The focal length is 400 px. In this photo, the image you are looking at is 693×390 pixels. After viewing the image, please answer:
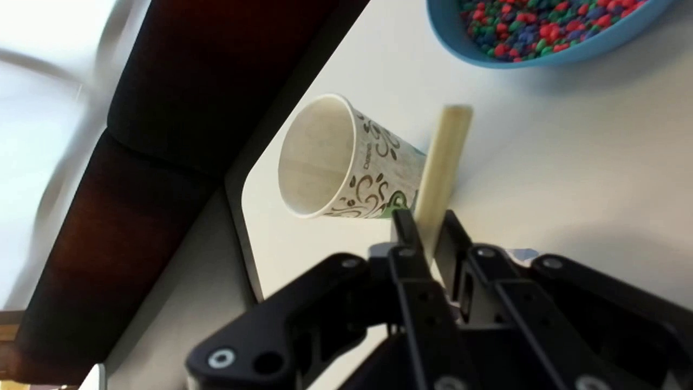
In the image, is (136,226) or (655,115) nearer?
(655,115)

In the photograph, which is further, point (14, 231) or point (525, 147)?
point (14, 231)

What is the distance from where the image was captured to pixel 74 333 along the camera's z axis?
4.963 feet

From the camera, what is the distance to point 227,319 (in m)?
1.05

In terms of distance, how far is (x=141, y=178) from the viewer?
111.8 cm

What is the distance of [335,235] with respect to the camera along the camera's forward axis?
1.371 feet

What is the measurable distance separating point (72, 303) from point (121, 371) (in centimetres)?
37.9

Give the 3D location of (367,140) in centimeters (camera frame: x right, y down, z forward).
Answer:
(1.2, -3.7, 25.7)

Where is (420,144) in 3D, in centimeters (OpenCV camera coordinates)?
(6.4, -4.6, 35.6)

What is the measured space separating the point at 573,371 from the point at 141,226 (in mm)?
1361

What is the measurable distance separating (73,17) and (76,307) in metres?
1.04

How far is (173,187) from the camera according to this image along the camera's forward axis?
3.876ft

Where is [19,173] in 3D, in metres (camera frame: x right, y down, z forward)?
(-0.846, -0.059, 1.020)

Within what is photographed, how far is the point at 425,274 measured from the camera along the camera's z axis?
0.12m

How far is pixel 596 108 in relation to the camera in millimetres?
256

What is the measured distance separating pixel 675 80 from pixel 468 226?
15.2 centimetres

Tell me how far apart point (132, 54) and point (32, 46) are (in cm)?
19.2

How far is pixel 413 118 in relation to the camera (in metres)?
0.37

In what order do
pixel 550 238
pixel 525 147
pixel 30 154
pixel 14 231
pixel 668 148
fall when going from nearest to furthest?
pixel 668 148 < pixel 550 238 < pixel 525 147 < pixel 30 154 < pixel 14 231

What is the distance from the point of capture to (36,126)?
952 millimetres

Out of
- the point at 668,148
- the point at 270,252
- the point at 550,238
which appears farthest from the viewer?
the point at 270,252

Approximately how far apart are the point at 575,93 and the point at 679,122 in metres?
0.06
